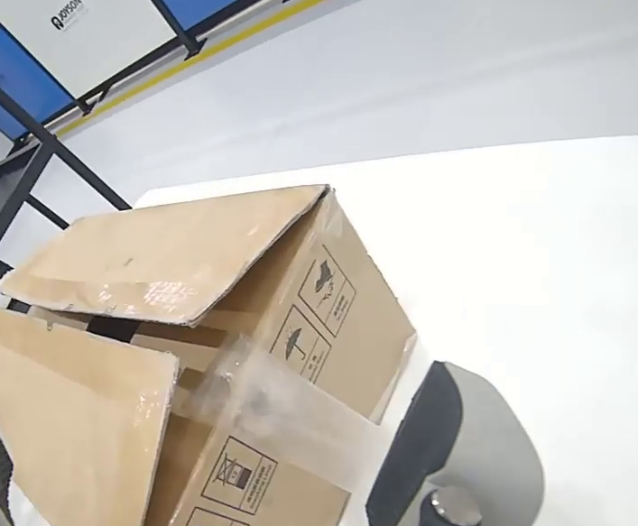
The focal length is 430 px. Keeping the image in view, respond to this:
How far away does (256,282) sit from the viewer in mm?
243

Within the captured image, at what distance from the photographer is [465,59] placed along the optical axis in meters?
1.571

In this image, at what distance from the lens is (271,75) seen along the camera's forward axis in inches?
85.70

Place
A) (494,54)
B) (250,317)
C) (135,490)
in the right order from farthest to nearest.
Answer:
(494,54), (250,317), (135,490)

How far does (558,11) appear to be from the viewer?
150.2cm

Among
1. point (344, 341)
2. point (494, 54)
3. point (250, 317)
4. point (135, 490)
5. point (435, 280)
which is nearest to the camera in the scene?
point (135, 490)

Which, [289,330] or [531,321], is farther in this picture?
[531,321]

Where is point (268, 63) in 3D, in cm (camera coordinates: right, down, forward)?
(-25.5, -95.0, 226.8)

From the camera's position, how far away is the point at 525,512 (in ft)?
0.261

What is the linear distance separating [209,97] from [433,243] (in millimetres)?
2271

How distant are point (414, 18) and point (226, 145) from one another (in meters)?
0.862

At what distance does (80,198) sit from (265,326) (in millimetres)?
2592

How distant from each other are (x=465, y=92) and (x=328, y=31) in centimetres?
91.9

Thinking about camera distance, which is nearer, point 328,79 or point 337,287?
point 337,287

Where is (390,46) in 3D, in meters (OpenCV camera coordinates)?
(0.248, -0.785, 1.825)

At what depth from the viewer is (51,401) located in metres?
0.230

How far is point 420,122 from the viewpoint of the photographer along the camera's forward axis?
149.7 cm

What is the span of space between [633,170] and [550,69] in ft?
3.883

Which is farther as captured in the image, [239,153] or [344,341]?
[239,153]

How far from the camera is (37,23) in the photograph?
285.3 cm

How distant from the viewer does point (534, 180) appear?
1.292ft

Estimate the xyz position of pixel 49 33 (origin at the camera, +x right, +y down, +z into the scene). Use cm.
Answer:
(-184.2, -160.6, 292.2)

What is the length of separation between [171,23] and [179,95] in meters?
0.484
